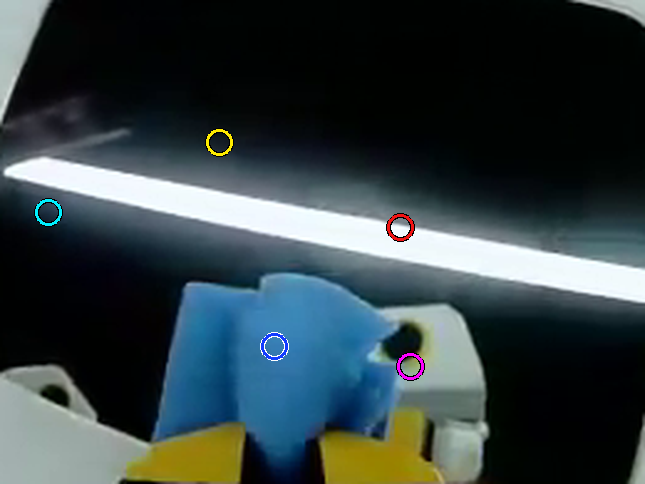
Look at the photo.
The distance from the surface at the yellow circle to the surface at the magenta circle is 85 millimetres.
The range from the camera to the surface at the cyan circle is 158 millimetres.
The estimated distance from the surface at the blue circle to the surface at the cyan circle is 99 millimetres.
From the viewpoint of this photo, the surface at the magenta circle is 127 millimetres away.
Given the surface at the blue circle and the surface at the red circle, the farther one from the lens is the surface at the red circle.
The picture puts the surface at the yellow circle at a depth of 153 millimetres.
